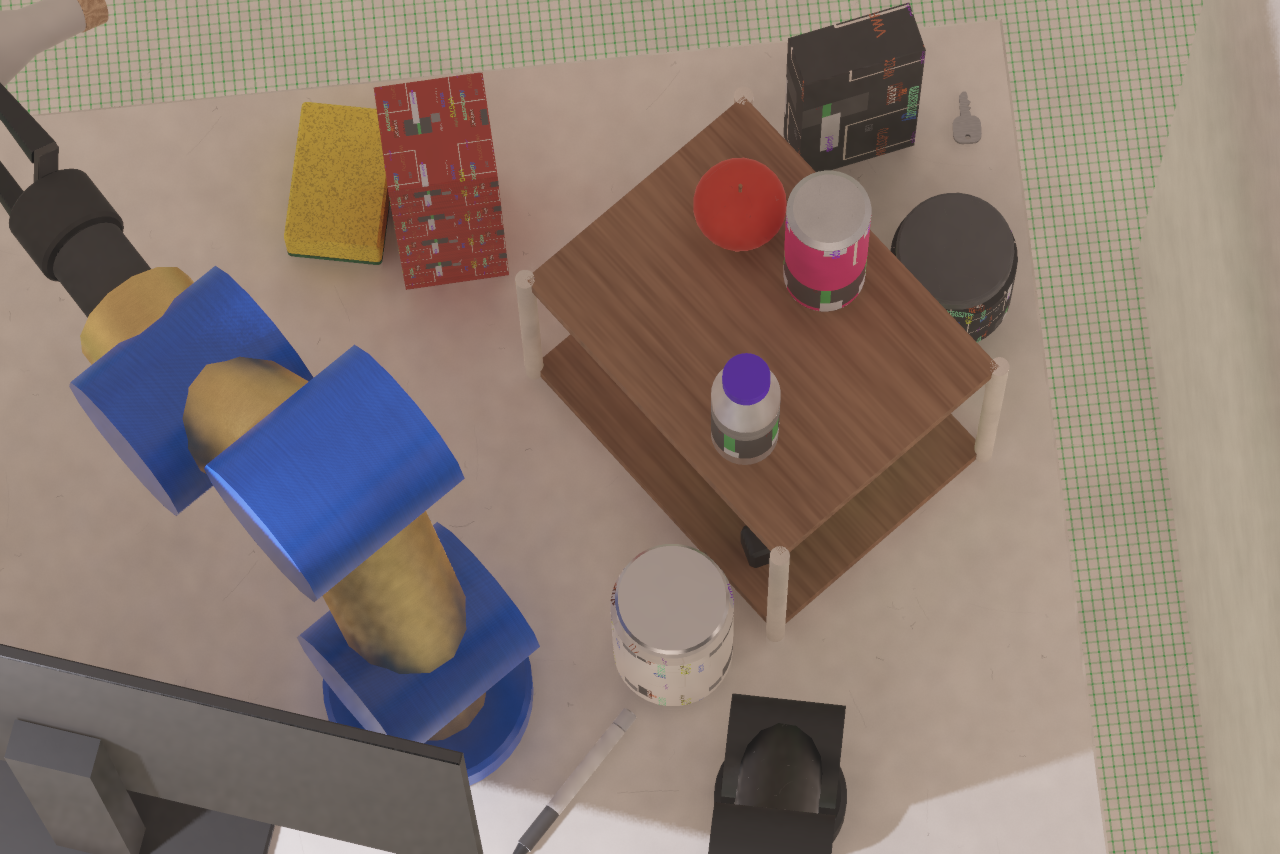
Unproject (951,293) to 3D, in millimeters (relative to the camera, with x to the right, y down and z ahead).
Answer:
(208, -89, 3451)

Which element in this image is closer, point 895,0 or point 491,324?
point 491,324

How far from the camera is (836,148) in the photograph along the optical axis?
353.5 centimetres

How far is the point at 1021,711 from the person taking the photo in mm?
3470

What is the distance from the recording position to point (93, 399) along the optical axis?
3155mm

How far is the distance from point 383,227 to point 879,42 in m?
0.382

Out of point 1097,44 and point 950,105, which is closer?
point 950,105

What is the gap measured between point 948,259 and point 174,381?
585 mm

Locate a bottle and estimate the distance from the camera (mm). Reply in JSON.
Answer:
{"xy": [745, 410], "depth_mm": 3208}

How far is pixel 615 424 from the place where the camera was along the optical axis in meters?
3.515

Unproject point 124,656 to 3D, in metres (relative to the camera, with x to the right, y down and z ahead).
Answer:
(-0.348, 0.155, 3.487)

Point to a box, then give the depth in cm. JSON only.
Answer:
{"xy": [442, 180], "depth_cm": 335.5}

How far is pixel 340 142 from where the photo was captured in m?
3.549

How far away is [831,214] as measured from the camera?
3211 mm

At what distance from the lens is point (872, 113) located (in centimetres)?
348.8

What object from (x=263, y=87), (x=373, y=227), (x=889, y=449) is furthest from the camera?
(x=263, y=87)

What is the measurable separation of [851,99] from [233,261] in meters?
0.450

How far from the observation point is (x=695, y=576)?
10.995 feet

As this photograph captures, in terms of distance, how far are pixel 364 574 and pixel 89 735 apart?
0.667 feet
